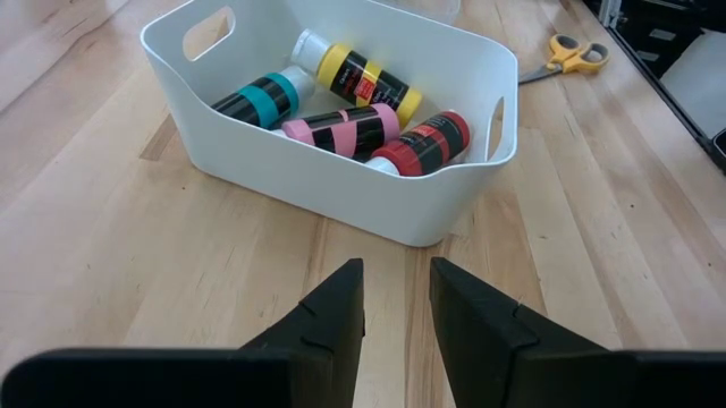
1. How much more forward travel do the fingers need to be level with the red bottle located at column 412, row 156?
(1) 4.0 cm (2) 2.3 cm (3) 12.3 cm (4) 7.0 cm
3
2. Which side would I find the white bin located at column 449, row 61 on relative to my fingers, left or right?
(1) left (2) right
2
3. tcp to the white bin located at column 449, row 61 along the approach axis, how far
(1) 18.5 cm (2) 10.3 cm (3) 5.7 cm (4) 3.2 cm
1
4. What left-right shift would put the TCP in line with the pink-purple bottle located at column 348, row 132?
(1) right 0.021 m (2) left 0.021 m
2
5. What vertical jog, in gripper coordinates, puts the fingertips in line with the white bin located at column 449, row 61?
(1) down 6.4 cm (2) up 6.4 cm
2
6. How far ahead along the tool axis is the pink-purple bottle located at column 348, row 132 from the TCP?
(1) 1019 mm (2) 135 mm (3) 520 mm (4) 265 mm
2
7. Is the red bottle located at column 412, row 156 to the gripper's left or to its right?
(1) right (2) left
1
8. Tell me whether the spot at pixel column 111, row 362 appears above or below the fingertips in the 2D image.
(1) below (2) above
1
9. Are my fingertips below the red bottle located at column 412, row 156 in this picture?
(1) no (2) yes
2
